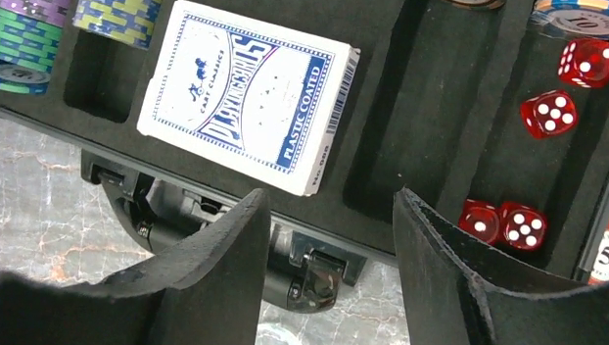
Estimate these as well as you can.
Ranking point column 448, row 21 and point column 22, row 227 by distance from the camera, which comes out farther?
Point column 22, row 227.

Tell me how far into the scene point column 456, row 143 sits, measured from the camera. In mm, please. No need to be exact.
181 millimetres.

Tell me how far into the scene point column 442, row 82 sits, measured from the camera. In mm, please. No need to be exact.
196 millimetres.

I want to know how far point column 22, row 227 is from point column 349, row 325. In mm, please. No need to be exact.
230 millimetres.

What distance is point column 243, row 168 from the camera at, in mm? No need to be exact.
191 millimetres.

